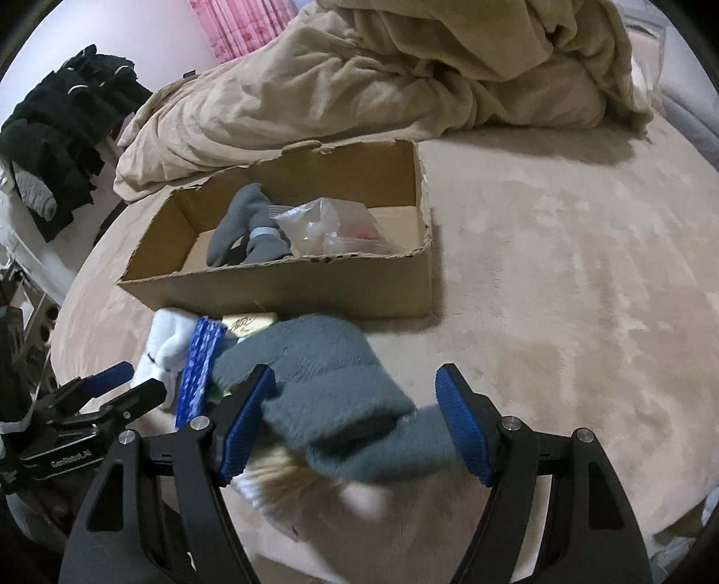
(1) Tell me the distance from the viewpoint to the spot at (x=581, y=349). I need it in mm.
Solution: 127 millimetres
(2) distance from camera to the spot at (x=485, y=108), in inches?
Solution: 11.0 inches
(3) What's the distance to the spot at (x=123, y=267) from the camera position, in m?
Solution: 0.345 metres
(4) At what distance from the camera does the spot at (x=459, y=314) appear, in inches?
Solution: 6.6 inches
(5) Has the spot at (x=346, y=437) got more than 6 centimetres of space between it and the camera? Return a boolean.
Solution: true
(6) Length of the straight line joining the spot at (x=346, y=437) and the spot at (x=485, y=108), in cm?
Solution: 39.8 centimetres
